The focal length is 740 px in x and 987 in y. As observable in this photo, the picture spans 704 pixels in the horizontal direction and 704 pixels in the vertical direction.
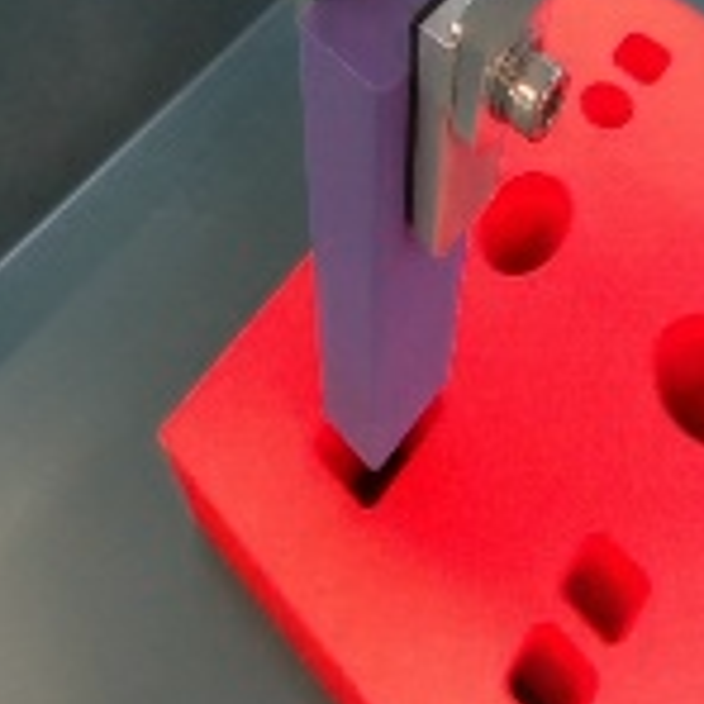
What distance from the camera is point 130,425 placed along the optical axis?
27.7 centimetres

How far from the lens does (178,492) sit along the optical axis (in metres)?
0.266

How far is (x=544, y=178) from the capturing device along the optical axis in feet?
0.836

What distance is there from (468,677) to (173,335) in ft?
0.515

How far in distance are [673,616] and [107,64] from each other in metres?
0.264

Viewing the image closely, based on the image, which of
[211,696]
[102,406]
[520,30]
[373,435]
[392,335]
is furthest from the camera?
[102,406]

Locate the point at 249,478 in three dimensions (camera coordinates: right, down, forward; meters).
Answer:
(-0.029, 0.027, 0.215)

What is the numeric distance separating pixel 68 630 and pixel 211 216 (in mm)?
134

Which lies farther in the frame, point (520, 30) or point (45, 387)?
point (45, 387)

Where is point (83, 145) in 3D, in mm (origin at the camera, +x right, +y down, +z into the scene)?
(-116, -67, 318)

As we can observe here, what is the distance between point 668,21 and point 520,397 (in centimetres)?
14.1

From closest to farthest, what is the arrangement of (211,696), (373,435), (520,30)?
(520,30)
(373,435)
(211,696)

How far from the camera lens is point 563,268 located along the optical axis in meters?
0.238

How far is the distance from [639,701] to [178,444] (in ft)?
0.443

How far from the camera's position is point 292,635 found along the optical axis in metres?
0.230

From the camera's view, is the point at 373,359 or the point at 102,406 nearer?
the point at 373,359

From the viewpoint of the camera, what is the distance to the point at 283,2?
36.5cm

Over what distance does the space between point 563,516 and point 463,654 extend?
41mm

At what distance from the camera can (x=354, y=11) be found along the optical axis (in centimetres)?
12.5

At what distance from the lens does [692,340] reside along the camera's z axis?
0.236 metres

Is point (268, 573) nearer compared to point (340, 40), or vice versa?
point (340, 40)

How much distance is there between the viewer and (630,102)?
266 millimetres

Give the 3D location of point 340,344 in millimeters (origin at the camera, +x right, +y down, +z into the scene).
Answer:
(-3, -1, 179)
